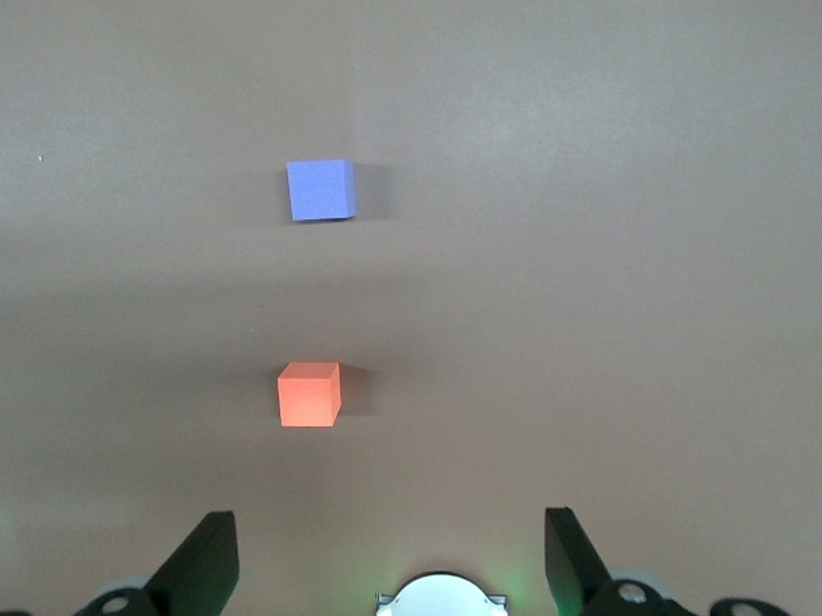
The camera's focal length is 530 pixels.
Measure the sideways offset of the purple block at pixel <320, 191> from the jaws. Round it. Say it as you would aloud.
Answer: left: ten centimetres
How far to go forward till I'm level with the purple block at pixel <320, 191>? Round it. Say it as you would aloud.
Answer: forty-one centimetres
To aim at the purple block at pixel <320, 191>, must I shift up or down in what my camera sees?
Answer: up
